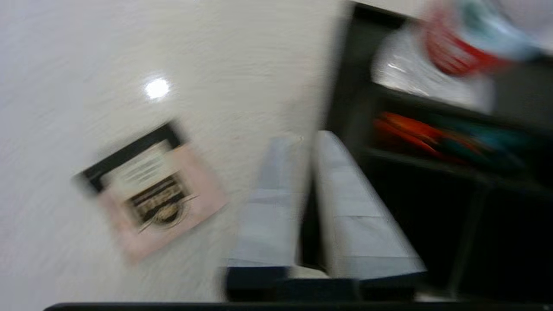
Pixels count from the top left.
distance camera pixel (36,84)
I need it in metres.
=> Its depth is about 0.255m.
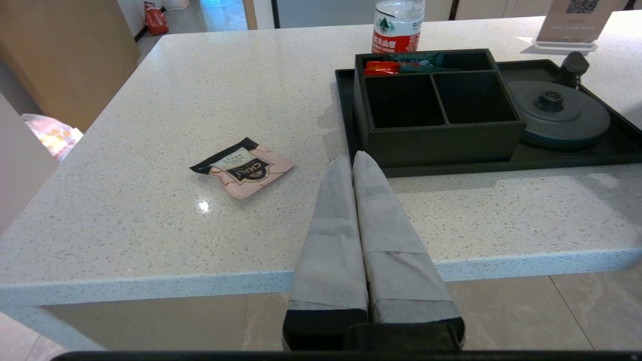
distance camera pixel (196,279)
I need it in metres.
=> Its depth is about 0.300m.
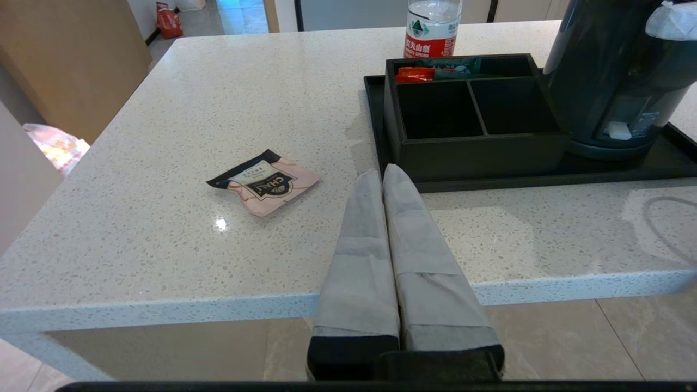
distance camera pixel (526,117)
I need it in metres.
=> Its depth is about 0.391m.
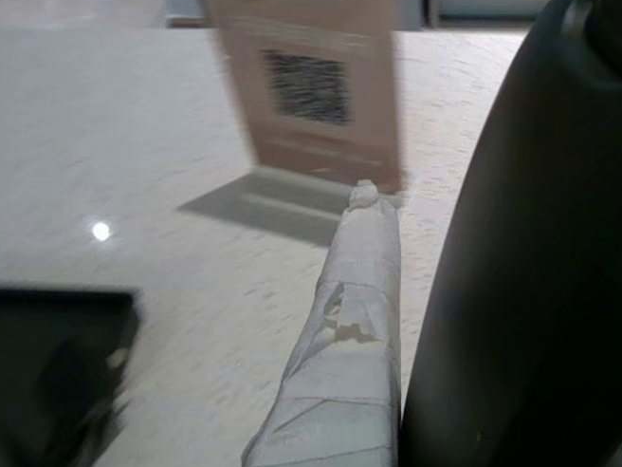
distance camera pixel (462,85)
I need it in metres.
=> Its depth is about 0.440m.
